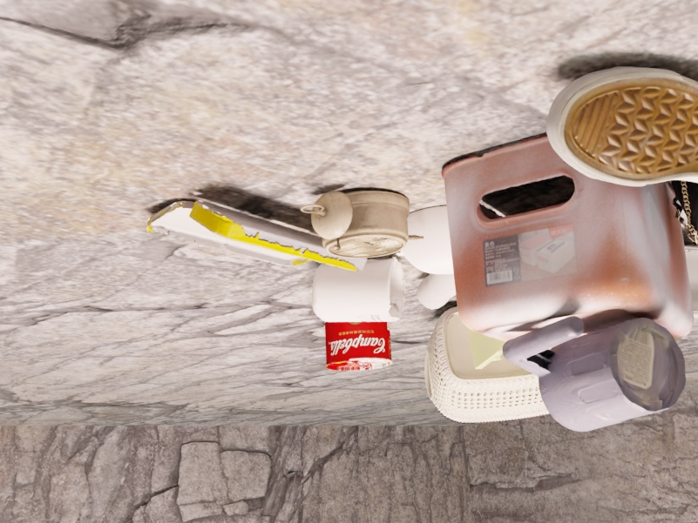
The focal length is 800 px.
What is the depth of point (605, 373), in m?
0.645
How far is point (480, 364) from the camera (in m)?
1.192
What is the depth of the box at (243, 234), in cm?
82.2
